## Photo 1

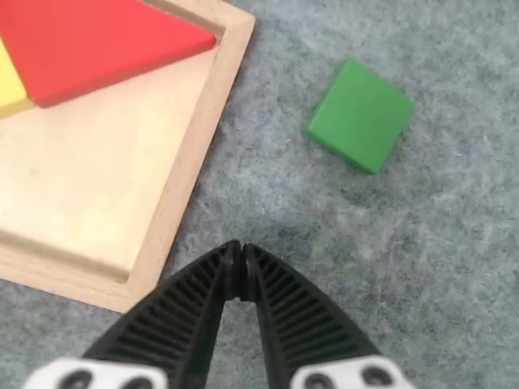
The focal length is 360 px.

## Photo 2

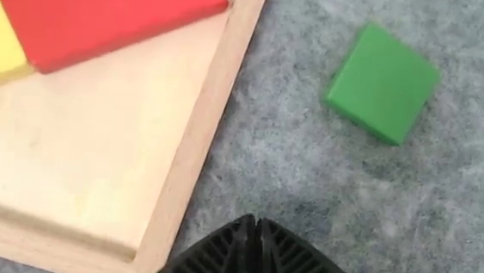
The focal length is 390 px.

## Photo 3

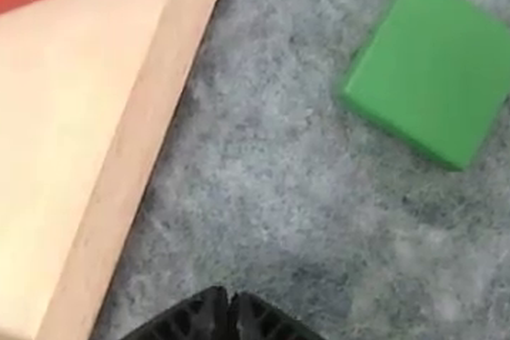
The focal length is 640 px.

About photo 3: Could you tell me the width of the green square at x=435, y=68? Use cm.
3.6 centimetres

